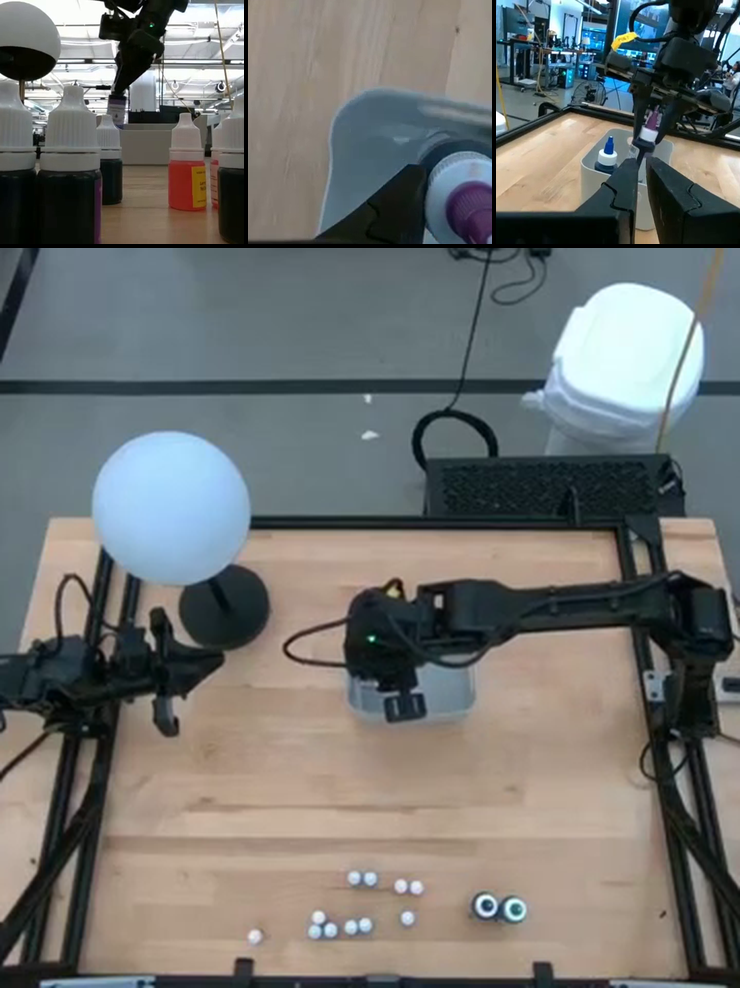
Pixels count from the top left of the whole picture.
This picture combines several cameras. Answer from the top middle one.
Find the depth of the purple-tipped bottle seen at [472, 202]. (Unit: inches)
Around 3.1 inches
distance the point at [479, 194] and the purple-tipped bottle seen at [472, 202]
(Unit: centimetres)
Around 0.3 centimetres
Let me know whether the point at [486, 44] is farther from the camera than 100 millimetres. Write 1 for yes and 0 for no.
1
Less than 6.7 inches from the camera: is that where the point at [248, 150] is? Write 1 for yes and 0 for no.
0
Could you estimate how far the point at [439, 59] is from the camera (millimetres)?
Around 230 millimetres
